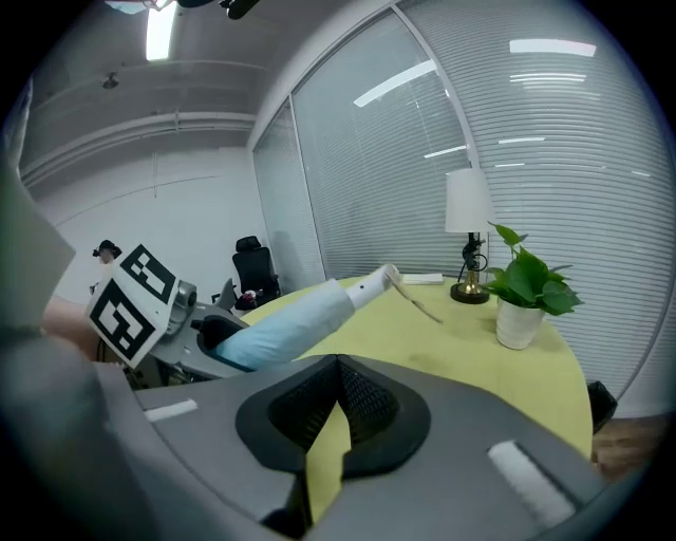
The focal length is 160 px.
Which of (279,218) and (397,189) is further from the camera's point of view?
(279,218)

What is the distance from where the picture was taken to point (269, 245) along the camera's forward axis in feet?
6.781

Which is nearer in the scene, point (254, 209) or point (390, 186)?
point (390, 186)

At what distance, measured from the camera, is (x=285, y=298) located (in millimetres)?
753

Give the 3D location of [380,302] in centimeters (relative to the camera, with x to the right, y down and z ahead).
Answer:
(14.5, 10.4, 52.2)

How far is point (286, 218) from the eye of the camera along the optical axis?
5.055 ft

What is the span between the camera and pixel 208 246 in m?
1.730

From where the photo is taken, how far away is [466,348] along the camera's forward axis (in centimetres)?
24.7

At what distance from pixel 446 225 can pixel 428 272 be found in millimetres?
364

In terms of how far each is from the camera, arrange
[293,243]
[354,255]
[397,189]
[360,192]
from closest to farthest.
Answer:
[397,189] < [360,192] < [354,255] < [293,243]

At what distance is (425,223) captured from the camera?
673 millimetres

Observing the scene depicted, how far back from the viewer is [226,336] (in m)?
0.177

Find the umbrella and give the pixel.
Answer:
(297, 322)

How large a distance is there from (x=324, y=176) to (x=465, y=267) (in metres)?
1.013

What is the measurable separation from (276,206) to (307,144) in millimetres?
804

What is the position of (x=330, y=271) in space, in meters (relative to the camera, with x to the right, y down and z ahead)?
(-0.062, -0.007, 1.283)

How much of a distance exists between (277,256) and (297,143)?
4.298ft

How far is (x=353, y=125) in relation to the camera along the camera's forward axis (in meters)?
0.738
